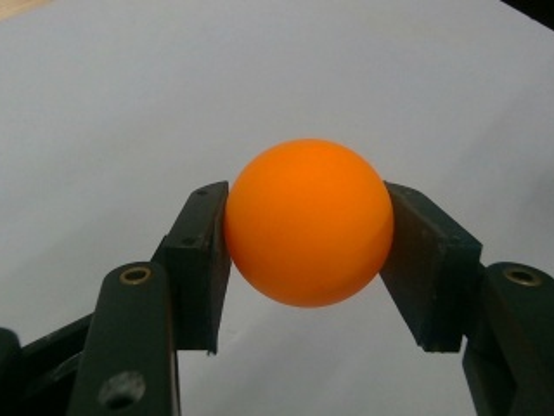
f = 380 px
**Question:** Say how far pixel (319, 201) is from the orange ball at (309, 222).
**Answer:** approximately 0.005 meters

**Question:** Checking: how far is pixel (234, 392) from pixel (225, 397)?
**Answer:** approximately 0.004 meters

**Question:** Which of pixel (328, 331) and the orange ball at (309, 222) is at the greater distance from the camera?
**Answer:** pixel (328, 331)

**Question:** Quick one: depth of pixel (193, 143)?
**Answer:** approximately 0.220 meters

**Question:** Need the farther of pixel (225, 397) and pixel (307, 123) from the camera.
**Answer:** pixel (307, 123)

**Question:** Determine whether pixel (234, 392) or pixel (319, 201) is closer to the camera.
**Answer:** pixel (319, 201)

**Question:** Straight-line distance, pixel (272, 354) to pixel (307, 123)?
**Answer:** approximately 0.143 meters

